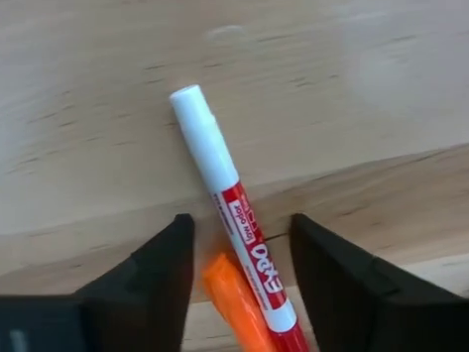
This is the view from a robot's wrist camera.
Give me the side offset to the red marker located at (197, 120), measured from the fingertips.
Answer:
It comes to 0.6 inches to the left.
Does the hand have to go higher or lower in its camera image to point at the red marker?
Answer:
Shift up, then it points at the red marker.
